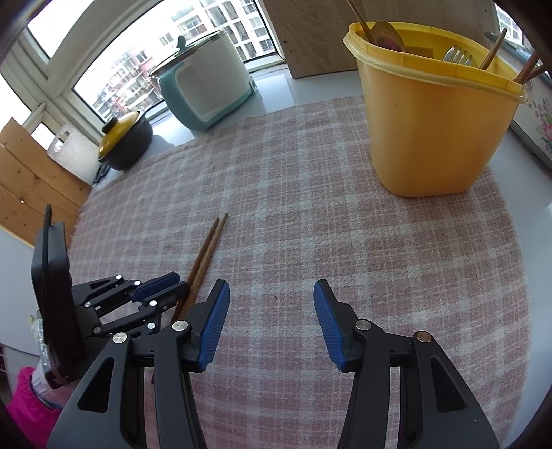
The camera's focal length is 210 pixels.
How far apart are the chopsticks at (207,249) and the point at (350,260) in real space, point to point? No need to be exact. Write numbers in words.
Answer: Fifteen centimetres.
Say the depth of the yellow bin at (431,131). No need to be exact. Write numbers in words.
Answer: Ten centimetres.
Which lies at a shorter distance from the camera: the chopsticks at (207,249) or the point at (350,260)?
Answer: The point at (350,260).
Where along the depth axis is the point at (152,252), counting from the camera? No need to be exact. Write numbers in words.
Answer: Twenty-six centimetres.
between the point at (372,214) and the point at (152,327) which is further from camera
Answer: The point at (372,214).
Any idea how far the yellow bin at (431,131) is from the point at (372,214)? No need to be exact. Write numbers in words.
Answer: Ten centimetres.
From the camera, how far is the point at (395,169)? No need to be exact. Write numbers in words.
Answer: Fifteen centimetres.
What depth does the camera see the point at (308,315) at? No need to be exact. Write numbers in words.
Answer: Seventeen centimetres.
